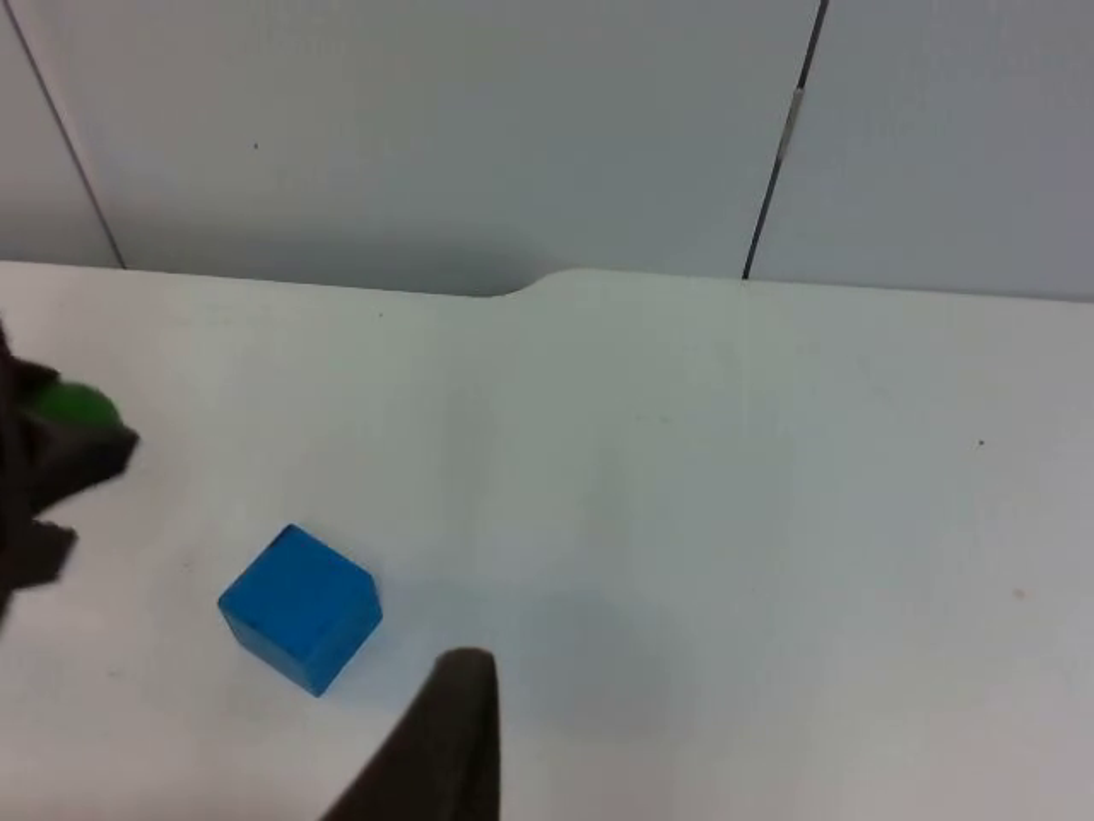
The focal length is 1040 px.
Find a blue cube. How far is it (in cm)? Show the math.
Location: (299, 608)
Opposite edges: (251, 565), (356, 650)
Size in pixels = √((356 − 251)² + (650 − 565)²) = 135 px
Real size ≈ 6.6 cm
Distance = focal length × real size ÷ size in pixels = 1040 × 6.6 ÷ 135 = 50.8 cm
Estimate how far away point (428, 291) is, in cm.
69.8
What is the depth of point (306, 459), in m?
0.578
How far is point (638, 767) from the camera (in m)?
0.482
